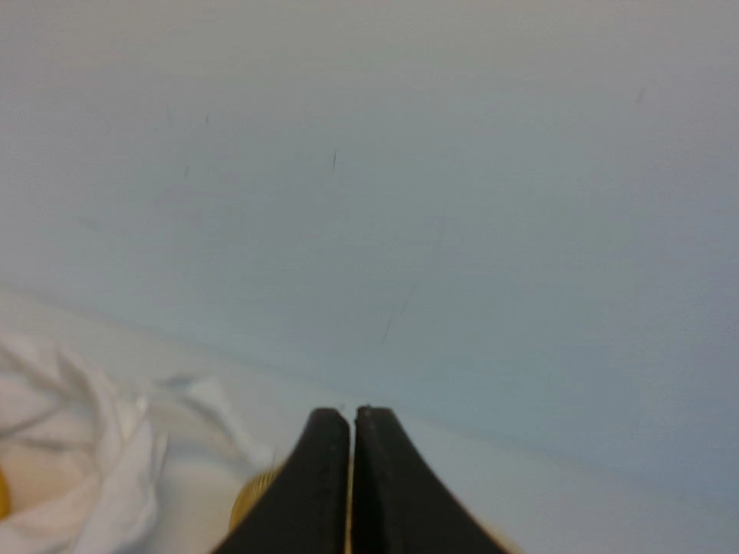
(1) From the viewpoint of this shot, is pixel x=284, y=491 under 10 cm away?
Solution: yes
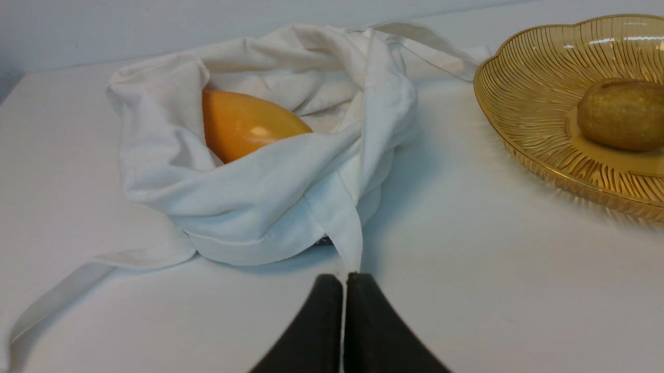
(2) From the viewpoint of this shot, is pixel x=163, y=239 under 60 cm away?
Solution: yes
